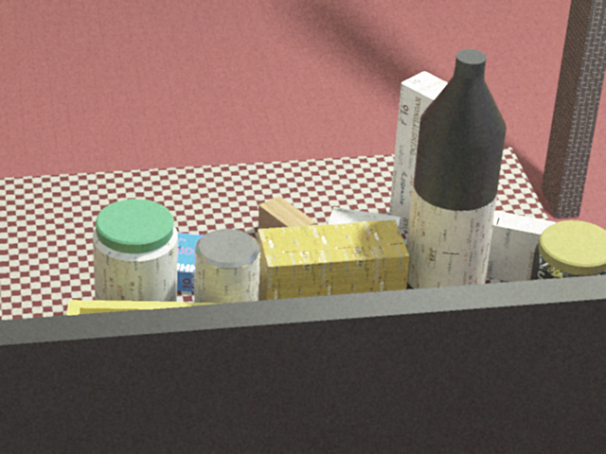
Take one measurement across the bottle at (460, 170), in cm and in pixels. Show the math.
Actual size ~ 8.7 cm
Edges: (414, 166), (499, 175)
Apparent size = sqrt((499 - 414)**2 + (175 - 166)**2) = 85 px
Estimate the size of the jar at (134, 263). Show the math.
Actual size ~ 10.6 cm
Edges: (134, 199), (134, 301)
Apparent size = 301 - 199 = 102 px
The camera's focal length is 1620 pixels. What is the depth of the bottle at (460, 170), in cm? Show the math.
Distance from the camera = focal length * actual size / apparent size = 1620 * 8.7 / 85 = 165.8 cm
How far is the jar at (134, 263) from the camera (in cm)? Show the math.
Distance from the camera = focal length * actual size / apparent size = 1620 * 10.6 / 102 = 168.4 cm
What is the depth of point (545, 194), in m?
3.072
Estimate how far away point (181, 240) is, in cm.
180.6
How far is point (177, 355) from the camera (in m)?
0.834
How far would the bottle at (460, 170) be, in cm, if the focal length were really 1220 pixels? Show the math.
Distance from the camera = focal length * actual size / apparent size = 1220 * 8.7 / 85 = 124.9 cm
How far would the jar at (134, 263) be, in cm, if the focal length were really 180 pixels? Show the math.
Distance from the camera = focal length * actual size / apparent size = 180 * 10.6 / 102 = 18.7 cm
